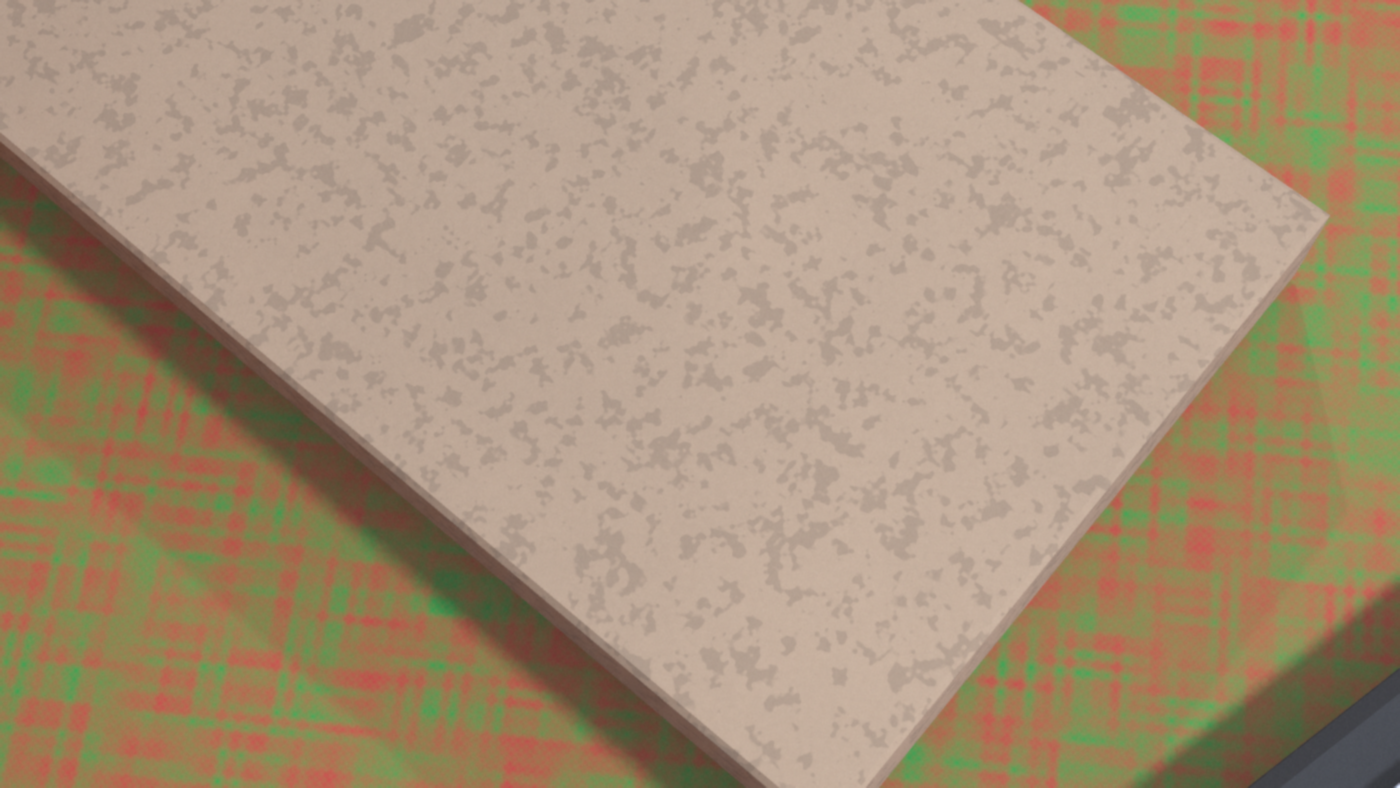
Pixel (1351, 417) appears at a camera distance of 25.5 cm.
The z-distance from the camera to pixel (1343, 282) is 26.0 cm.
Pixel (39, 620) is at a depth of 25.6 cm.
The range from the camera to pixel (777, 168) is 24.8 cm.
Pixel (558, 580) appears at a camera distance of 23.2 cm.
